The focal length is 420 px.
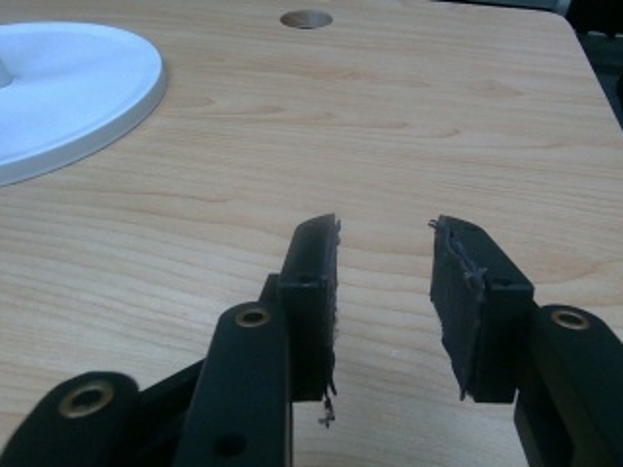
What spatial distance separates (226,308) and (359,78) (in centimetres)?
21.4

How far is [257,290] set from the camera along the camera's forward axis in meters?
0.184

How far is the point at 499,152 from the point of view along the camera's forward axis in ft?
0.815

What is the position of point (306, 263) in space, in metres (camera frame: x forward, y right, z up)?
(0.082, -0.001, -0.006)

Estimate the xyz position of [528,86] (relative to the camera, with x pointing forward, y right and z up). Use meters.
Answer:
(0.305, 0.163, 0.111)

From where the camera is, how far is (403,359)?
15.9 cm

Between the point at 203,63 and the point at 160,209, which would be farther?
the point at 203,63

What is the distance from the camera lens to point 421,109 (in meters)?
0.284

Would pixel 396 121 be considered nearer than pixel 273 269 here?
No

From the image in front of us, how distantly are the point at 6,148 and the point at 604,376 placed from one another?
0.947 ft

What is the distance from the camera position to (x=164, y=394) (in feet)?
0.224

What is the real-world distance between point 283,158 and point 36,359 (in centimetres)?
15.1

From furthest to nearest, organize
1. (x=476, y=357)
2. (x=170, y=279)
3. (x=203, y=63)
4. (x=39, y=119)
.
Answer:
(x=203, y=63) > (x=39, y=119) > (x=170, y=279) > (x=476, y=357)

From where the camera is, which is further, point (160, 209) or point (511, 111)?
point (511, 111)

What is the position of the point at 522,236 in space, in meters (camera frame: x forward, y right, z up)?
(0.201, 0.104, -0.001)

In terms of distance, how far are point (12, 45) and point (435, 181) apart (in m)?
0.338

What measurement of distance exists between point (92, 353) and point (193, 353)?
0.038m

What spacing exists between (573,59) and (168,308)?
36.6 cm

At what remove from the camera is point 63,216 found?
0.722ft

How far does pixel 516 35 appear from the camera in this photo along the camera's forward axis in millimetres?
369

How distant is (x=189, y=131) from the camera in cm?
27.1

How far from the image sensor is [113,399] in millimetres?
59

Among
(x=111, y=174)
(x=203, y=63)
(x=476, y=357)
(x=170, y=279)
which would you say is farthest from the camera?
(x=203, y=63)
